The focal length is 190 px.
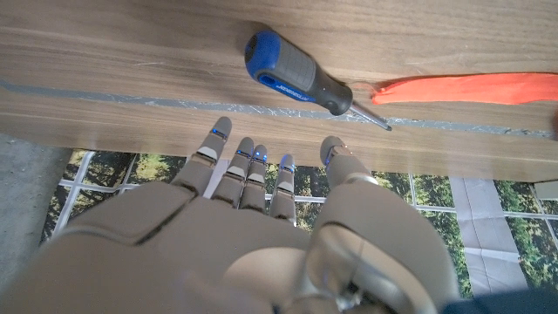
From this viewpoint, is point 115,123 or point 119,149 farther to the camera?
point 119,149

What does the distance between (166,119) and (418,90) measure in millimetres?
325

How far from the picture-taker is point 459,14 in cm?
12.7

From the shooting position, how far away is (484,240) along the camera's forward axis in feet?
1.668

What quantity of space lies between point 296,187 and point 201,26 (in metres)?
0.396

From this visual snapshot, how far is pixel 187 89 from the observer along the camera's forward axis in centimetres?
22.0

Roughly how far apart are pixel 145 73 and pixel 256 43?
0.135 metres

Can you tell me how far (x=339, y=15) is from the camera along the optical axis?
0.132 m

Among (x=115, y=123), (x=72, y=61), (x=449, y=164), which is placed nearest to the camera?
(x=72, y=61)

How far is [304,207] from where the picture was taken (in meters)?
0.484

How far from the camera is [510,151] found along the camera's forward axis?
348mm

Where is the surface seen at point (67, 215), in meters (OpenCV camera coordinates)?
(-0.483, 0.108, 0.435)

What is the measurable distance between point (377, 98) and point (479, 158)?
34.7 centimetres

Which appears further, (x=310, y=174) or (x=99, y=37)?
(x=310, y=174)

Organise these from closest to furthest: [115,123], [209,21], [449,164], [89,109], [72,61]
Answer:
1. [209,21]
2. [72,61]
3. [89,109]
4. [115,123]
5. [449,164]

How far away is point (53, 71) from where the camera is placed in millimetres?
203

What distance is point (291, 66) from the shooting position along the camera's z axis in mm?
149

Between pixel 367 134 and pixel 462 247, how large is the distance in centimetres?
44.5

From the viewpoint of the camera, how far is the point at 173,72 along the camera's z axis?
0.641 ft

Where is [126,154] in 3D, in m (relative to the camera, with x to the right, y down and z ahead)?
(-0.391, -0.021, 0.487)

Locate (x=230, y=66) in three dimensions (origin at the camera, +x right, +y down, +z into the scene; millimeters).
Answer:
(-49, -85, 183)

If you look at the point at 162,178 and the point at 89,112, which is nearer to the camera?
the point at 89,112

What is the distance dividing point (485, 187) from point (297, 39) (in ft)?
2.350
